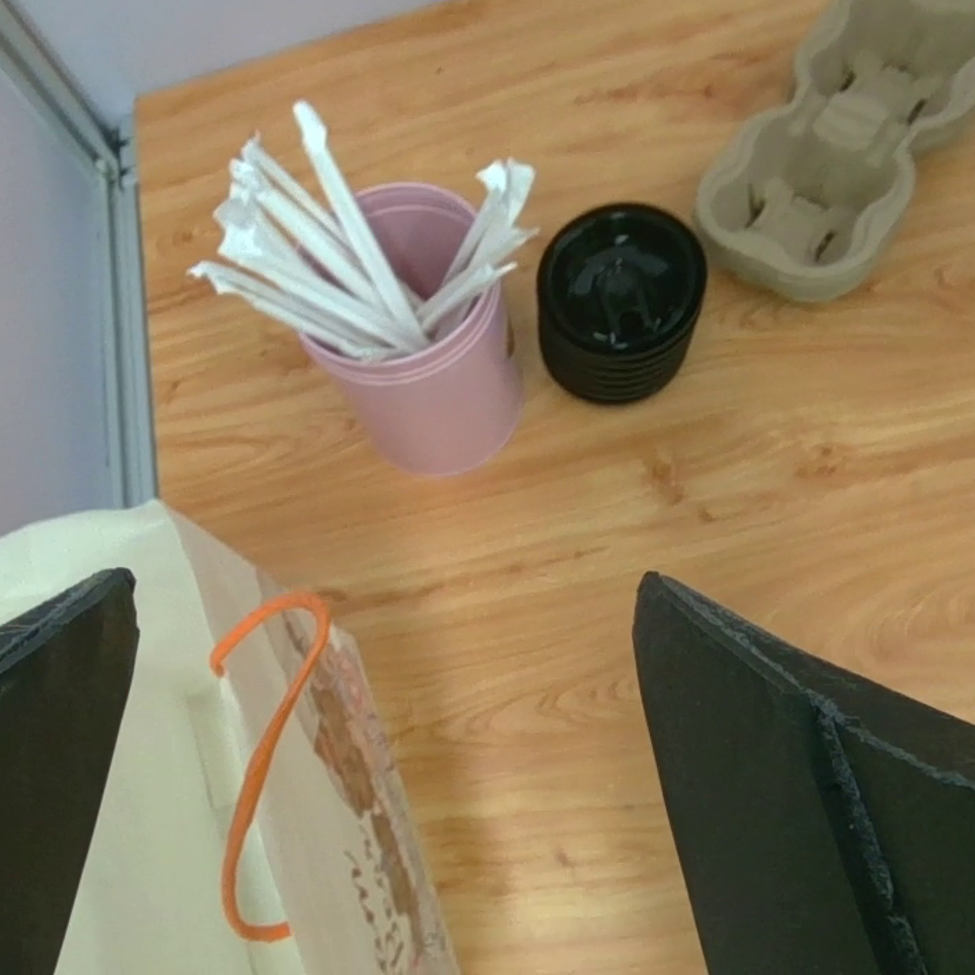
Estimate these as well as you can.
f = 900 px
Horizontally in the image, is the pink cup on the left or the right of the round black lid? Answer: left
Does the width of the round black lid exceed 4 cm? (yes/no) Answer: Yes.
